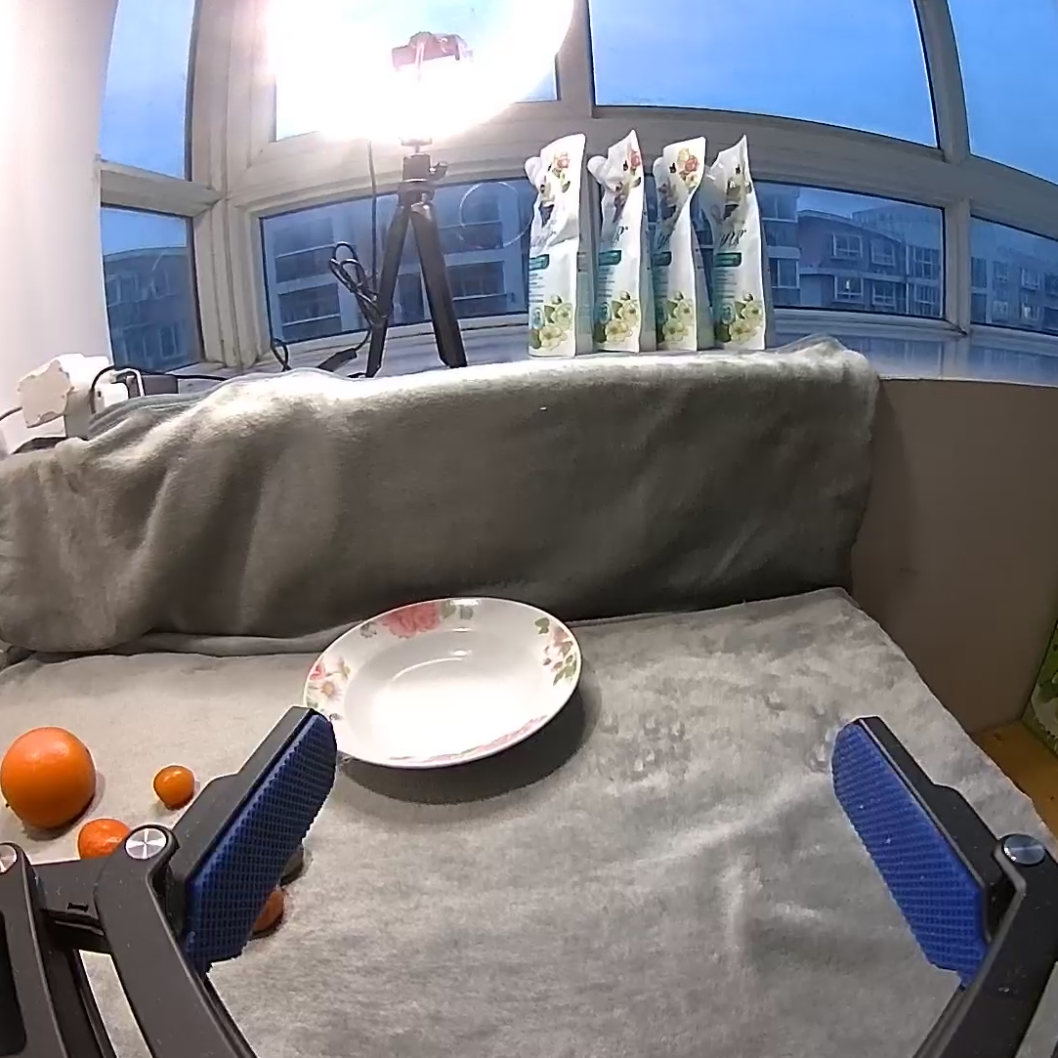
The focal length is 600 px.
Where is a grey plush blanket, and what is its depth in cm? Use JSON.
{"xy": [594, 487], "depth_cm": 43.4}
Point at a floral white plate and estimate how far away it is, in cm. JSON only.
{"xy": [437, 681], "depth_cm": 39.5}
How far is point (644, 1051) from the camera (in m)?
0.165
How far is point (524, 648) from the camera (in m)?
0.408
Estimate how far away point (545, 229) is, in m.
0.541
